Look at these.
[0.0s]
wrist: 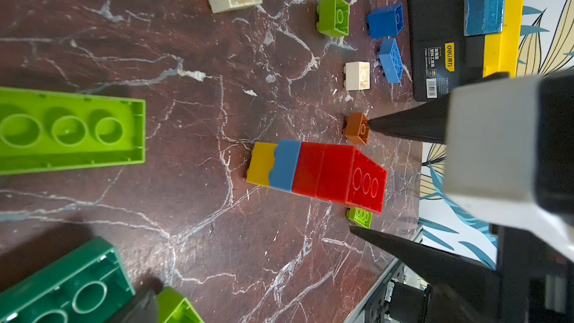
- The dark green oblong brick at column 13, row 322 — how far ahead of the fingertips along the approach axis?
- 0.6 centimetres
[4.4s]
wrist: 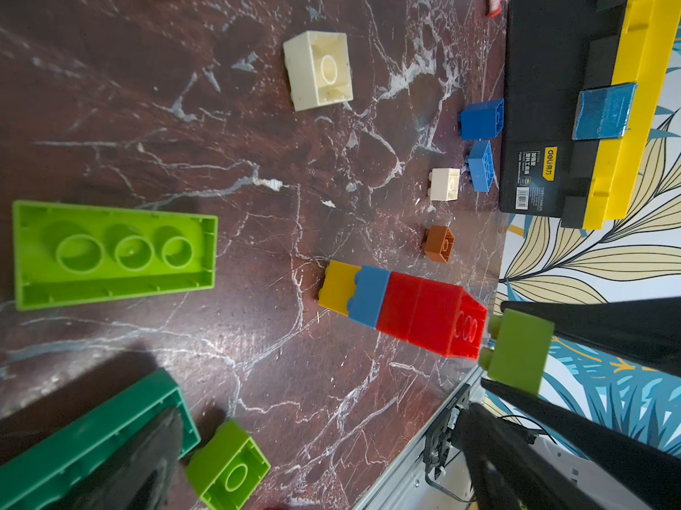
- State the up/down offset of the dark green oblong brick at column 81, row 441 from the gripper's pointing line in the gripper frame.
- 1.3 centimetres down
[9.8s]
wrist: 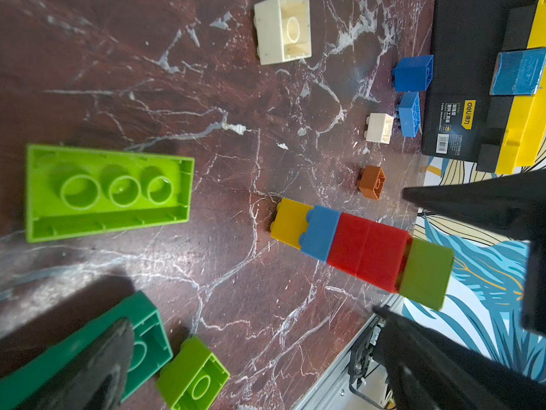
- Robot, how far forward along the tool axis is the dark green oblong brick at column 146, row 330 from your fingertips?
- 1.5 centimetres
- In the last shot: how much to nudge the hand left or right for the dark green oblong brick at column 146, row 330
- 5.2 centimetres left
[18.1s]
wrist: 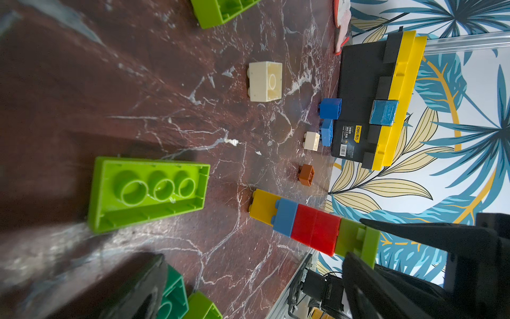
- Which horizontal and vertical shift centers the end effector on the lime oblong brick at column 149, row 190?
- 6.0 centimetres left; 2.7 centimetres up
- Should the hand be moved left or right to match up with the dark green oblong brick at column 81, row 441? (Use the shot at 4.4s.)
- left
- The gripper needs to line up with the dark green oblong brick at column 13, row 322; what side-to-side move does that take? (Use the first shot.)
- 11.2 centimetres left
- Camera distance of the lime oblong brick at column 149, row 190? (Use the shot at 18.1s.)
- 10.1 centimetres
